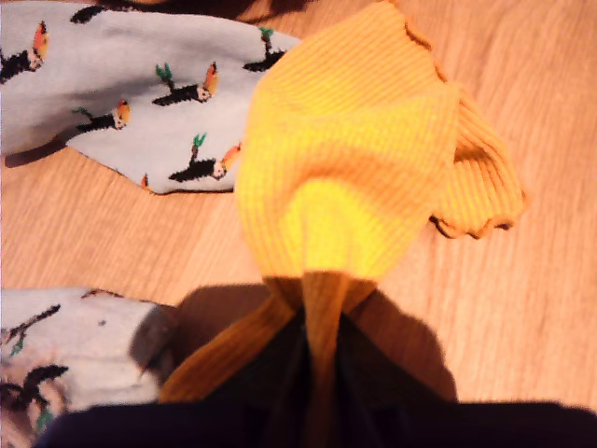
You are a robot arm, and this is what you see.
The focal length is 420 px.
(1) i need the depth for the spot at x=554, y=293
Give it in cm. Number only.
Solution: 13.1
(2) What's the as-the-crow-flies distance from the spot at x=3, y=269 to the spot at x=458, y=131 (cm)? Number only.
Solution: 18.1
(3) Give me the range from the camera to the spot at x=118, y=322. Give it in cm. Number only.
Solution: 13.0
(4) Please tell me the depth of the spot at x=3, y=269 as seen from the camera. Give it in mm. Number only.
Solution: 172
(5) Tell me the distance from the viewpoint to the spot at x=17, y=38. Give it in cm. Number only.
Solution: 16.0
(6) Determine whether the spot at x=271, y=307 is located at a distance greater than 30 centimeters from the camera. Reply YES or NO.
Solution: NO
